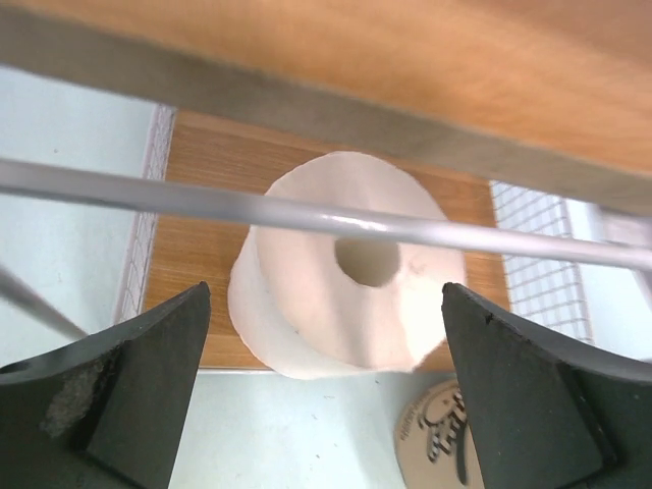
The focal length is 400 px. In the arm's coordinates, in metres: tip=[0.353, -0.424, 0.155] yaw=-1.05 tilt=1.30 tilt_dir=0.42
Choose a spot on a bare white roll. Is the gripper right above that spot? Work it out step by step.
Bare white roll: pixel (322, 305)
Where the gripper would land: (304, 310)
Gap right in the picture: about 0.009 m
Gap up in the picture: about 0.003 m
Picture right, in the arm's axes = (cos(yaw), sin(yaw)) = (cos(-1.05), sin(-1.05)) = (0.498, -0.867)
Picture up, in the arm's axes = (-sin(yaw), cos(yaw)) = (0.867, 0.498)
Move = gap right * picture right + gap up * picture up = 0.009 * (0.498, -0.867) + 0.003 * (0.867, 0.498) = (0.007, -0.006) m
New position = tip + move = (0.353, -0.424) + (0.007, -0.006) = (0.360, -0.430) m
Length of the move = sqrt(0.007^2 + (-0.006)^2) = 0.009 m
Lined up (within 0.02 m)? 0.009 < 0.02, so yes
